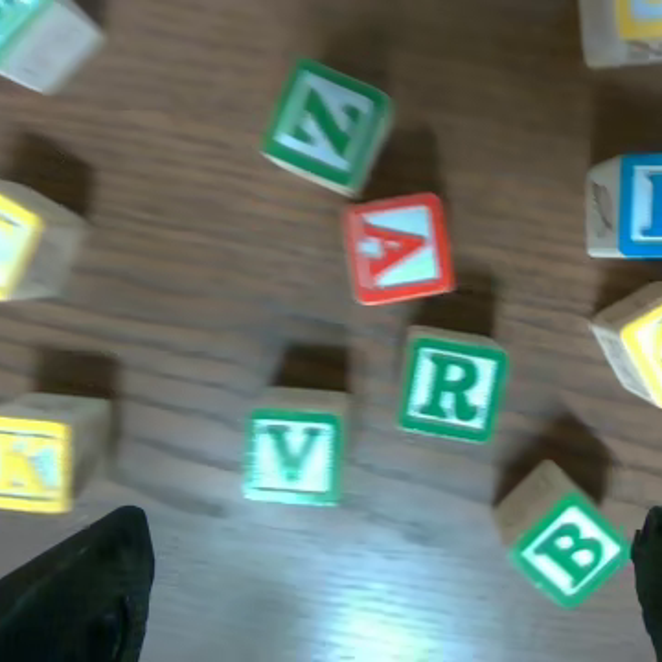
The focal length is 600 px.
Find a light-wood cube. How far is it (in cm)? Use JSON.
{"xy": [39, 438], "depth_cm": 18.5}
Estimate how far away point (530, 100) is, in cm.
20.1
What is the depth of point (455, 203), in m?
0.205
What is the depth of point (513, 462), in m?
0.217
